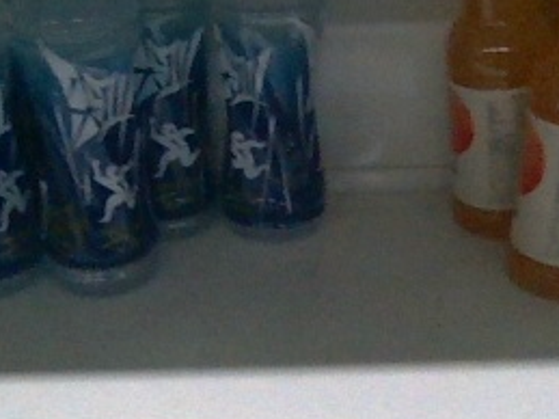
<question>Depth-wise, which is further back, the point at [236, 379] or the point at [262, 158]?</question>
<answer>the point at [262, 158]</answer>
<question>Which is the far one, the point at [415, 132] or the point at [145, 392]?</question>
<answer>the point at [415, 132]</answer>
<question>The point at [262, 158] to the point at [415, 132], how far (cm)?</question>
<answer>about 12.8cm</answer>
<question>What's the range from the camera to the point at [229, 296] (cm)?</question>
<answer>about 50.8cm</answer>
